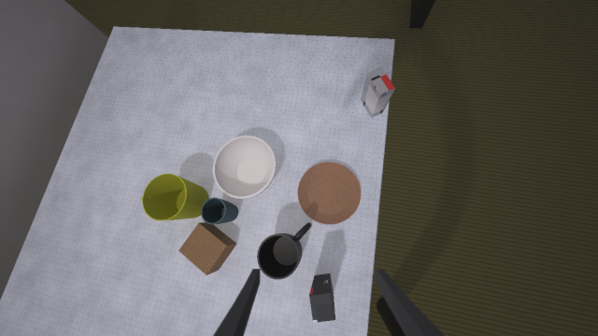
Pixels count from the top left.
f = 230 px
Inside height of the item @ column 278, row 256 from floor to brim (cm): 9.2cm
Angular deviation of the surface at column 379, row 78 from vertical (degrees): 90 deg
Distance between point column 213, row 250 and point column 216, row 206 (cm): 9.3cm
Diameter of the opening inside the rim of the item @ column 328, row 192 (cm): 13.6cm
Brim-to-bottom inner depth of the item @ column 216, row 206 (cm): 7.7cm
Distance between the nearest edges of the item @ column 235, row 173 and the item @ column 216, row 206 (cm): 1.2cm
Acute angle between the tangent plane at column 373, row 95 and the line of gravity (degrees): 0 deg
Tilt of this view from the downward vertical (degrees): 15 deg
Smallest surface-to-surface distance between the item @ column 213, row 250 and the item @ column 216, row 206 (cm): 1.9cm
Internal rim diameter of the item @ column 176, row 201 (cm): 9.1cm
